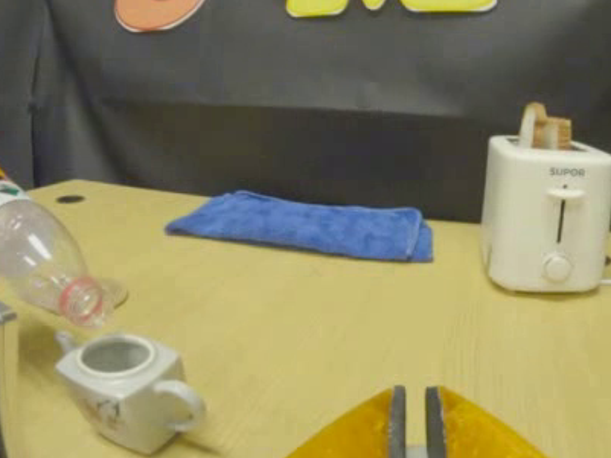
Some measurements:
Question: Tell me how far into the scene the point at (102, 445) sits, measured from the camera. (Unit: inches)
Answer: 9.9

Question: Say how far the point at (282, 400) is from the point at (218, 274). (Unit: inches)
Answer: 10.0

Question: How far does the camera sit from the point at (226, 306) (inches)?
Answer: 18.2

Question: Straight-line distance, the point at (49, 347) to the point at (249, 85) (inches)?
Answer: 24.0

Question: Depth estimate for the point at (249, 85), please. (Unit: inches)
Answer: 31.9

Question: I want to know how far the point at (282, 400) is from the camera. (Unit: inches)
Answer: 12.3

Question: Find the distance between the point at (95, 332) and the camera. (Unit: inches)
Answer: 15.5

